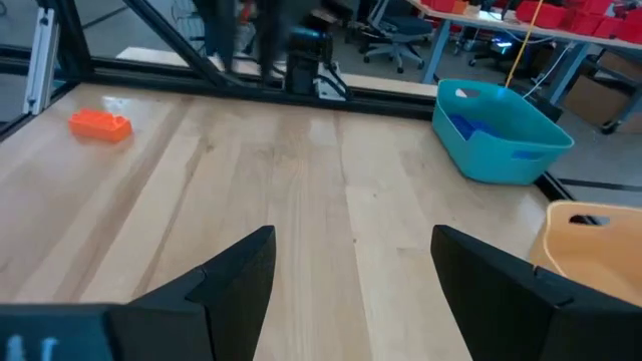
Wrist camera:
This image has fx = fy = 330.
<question>Report the point-to-point distance between the surface at (66,124) and the surface at (190,239). Measure in mm. Just the number.</question>
<answer>271</answer>
<question>The surface at (292,58) — depth? Measure in mm. Just the number.</question>
<answer>526</answer>
<question>From the camera, how far is the surface at (622,68)? Measure in mm. Just the number.</question>
<answer>2671</answer>
